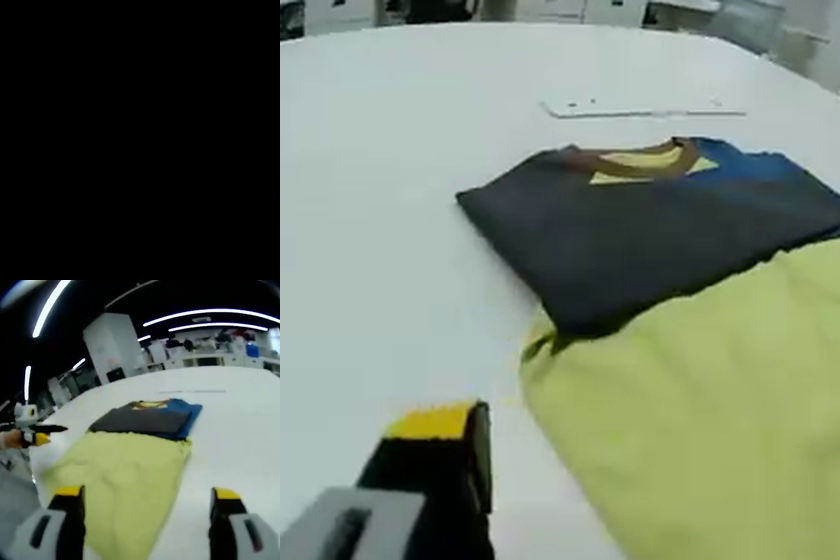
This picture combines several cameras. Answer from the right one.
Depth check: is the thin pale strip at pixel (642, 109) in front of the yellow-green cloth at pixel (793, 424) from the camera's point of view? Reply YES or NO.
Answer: NO
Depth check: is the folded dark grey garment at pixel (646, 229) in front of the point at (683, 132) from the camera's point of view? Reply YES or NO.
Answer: YES
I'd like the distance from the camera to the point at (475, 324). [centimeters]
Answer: 23.6 cm
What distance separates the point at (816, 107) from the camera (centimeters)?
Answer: 65.3 cm
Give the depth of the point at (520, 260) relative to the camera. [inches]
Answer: 10.3 in
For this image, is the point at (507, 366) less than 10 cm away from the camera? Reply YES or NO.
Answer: NO
